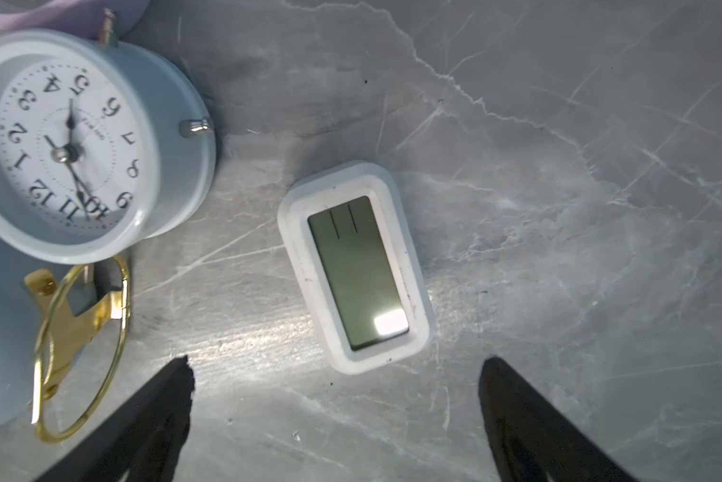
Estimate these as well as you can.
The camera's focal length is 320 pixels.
The small white digital clock at (356, 268) lies, in relation to the pale blue round clock at (81, 146), on the right side of it in the image.
Vertical direction in the photo, the pale blue round clock at (81, 146) to the small white digital clock at (356, 268): down.
